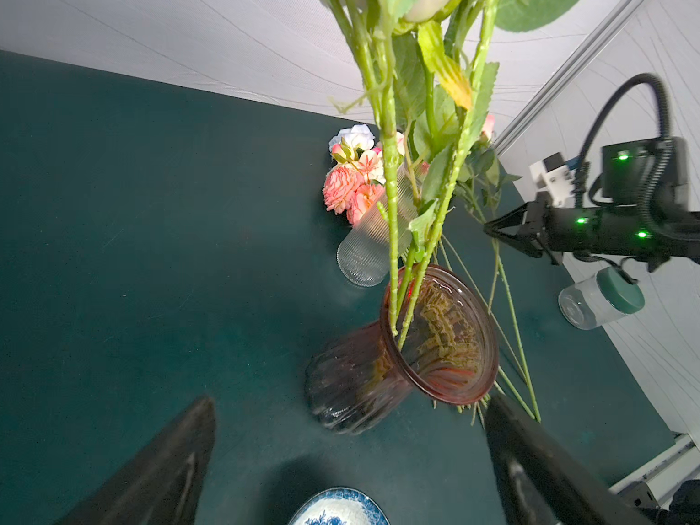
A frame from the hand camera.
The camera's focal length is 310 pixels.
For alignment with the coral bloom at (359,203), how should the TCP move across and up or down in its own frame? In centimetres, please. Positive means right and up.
1, -7

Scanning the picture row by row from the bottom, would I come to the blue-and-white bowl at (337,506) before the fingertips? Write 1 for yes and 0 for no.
1

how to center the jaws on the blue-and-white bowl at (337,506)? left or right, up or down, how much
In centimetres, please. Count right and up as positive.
-1, -25

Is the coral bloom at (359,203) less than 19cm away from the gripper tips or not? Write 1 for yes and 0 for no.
0

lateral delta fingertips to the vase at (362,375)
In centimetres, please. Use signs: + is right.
1

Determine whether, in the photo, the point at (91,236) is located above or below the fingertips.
above

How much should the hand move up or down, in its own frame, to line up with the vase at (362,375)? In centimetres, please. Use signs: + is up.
-13

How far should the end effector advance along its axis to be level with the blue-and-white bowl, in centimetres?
9

